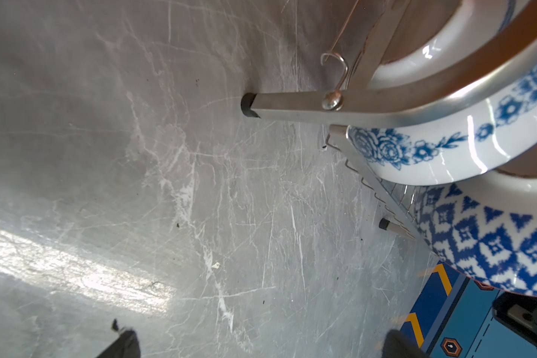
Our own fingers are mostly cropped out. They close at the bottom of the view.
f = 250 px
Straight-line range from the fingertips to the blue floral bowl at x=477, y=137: 13.0cm.
